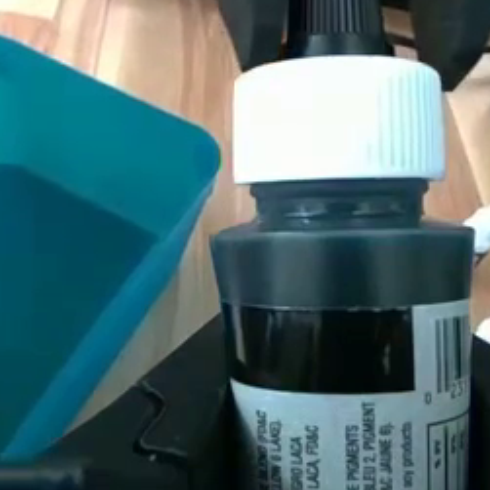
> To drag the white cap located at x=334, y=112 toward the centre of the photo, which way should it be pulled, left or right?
left
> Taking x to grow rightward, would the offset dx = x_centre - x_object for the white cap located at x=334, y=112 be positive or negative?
negative
